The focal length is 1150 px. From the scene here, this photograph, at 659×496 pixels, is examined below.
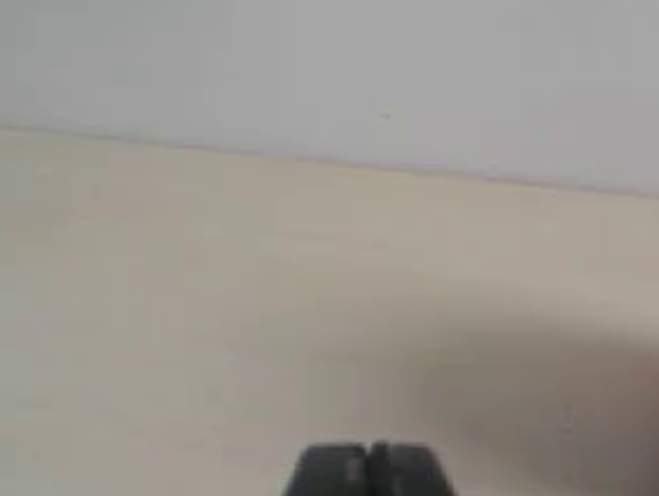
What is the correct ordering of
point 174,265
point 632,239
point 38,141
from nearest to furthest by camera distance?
point 174,265
point 632,239
point 38,141

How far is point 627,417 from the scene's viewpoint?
49.9 cm

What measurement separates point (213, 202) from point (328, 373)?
180mm

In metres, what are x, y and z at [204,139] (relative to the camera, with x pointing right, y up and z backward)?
(-0.078, 0.068, -0.723)

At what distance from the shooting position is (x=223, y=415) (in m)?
0.481

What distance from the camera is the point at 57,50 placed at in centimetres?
70.2

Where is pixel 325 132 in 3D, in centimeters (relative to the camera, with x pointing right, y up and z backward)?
(-0.2, 7.2, -71.2)

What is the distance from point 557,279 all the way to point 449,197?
10.5cm

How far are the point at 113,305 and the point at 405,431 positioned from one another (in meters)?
0.161

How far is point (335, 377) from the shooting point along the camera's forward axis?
51.0cm

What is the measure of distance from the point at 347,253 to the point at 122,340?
0.460 feet

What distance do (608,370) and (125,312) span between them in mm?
228

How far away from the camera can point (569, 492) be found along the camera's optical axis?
0.451m

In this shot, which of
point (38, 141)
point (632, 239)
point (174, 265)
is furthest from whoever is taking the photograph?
point (38, 141)

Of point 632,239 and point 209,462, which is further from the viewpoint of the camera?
point 632,239

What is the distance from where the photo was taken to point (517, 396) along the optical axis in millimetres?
506

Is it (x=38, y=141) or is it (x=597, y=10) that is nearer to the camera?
(x=597, y=10)

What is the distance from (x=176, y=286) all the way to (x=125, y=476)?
0.144 meters

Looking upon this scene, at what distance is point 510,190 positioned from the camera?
70.1 cm

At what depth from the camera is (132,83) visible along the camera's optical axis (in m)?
0.709

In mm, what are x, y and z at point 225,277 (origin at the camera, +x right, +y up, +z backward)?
(-52, -15, -582)

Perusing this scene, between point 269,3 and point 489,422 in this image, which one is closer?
point 489,422

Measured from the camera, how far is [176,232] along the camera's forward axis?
2.040ft
